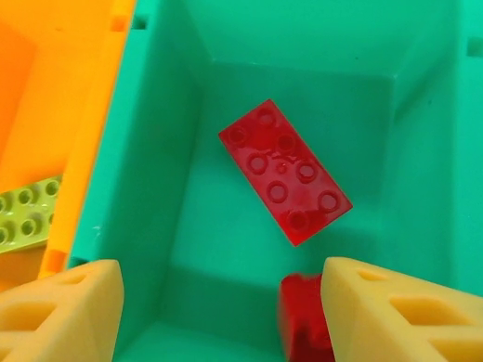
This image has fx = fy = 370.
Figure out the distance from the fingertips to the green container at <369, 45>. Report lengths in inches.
approx. 4.9 inches
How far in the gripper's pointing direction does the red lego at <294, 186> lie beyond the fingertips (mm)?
approx. 70 millimeters
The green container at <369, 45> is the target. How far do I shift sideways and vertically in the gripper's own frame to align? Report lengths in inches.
2.7 inches right, then 1.5 inches up
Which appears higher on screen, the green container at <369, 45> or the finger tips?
the green container at <369, 45>
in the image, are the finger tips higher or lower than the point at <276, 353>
higher
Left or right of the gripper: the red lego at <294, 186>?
right
